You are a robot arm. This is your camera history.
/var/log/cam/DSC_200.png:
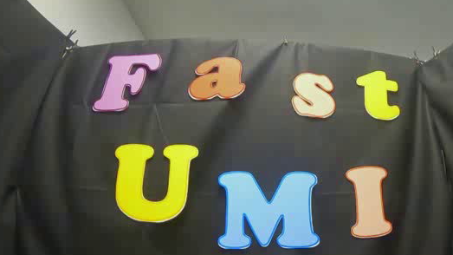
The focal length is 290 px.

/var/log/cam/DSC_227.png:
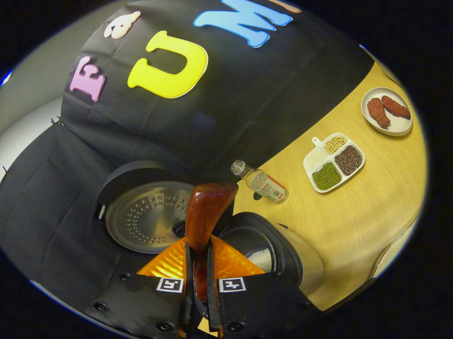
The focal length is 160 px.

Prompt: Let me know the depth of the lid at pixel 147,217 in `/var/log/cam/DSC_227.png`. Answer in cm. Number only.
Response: 20.5

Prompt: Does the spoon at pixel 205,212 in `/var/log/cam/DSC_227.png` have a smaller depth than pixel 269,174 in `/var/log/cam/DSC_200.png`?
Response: yes

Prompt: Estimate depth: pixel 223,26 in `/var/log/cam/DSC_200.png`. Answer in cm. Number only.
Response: 321.9

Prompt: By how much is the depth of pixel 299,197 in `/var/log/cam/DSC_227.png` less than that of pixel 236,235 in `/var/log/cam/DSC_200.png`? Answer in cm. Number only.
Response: 50.9

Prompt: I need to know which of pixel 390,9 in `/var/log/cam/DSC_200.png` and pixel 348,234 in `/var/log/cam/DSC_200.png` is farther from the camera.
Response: pixel 390,9 in `/var/log/cam/DSC_200.png`

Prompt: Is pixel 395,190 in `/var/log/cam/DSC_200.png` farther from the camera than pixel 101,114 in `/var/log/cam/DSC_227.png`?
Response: yes

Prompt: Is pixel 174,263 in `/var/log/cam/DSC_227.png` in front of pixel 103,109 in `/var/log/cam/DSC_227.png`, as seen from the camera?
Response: yes

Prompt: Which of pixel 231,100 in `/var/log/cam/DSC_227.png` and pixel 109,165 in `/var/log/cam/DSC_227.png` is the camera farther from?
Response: pixel 109,165 in `/var/log/cam/DSC_227.png`

